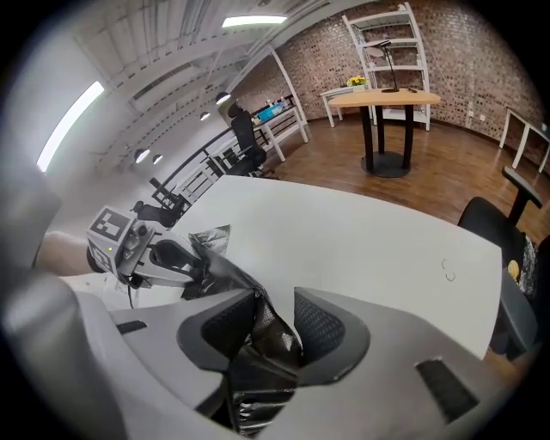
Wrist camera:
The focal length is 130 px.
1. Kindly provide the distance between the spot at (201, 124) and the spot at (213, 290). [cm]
705.1 centimeters.
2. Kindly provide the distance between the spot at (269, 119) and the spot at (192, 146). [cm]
511.3 centimeters.
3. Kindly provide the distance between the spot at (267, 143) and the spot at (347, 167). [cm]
241.7 centimeters.
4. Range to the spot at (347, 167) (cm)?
141.0 centimeters.
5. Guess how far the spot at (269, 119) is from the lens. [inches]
69.1 inches.
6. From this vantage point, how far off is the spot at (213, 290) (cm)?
18.7 centimeters.
